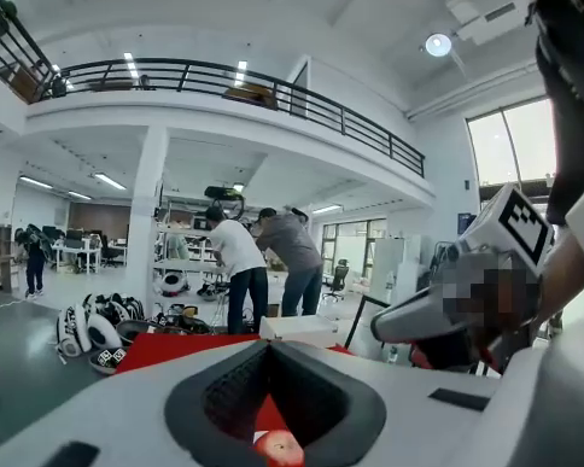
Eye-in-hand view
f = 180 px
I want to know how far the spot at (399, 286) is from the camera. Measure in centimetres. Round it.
Around 393 cm.
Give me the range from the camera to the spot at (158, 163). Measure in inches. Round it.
About 68 in from the camera.
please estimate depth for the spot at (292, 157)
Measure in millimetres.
The spot at (292, 157) sits about 2576 mm away.
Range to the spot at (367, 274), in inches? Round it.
Roughly 220 in from the viewpoint.
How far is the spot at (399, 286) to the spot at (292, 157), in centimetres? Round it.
I'd say 367 cm.
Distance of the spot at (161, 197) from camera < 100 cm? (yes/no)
No.
